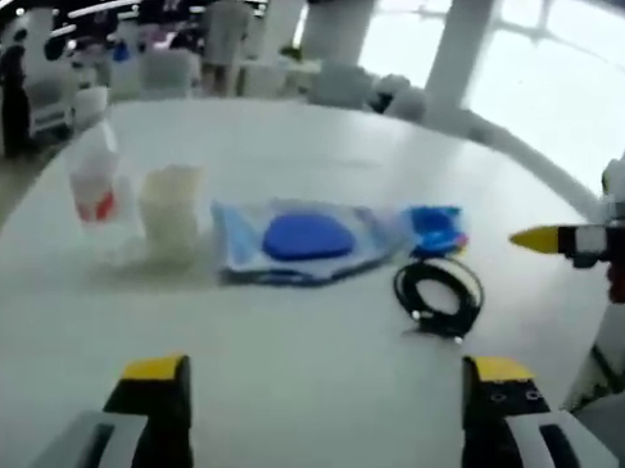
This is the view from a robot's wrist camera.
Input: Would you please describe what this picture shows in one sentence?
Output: A wide-angle, slightly blurry view from a gripper shows a white round table with a pale blue and white packet, a coiled black cable, a small blue item, a clear bottle-like object and a cream-coloured object on it, in a bright room with large windows.
Input: Distance of the spot at (439, 296) relative to the surface at (551, 241)?
Output: ~6.1 in
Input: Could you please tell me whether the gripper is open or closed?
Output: The gripper is open.
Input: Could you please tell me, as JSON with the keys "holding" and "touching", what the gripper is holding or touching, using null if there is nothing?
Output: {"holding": null, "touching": null}
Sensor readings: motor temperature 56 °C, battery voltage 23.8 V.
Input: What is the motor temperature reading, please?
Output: The motor temperature is 56 °C.
Input: I want to know how far the surface at (134, 81) is from the surface at (389, 195).
Output: ~158.1 in
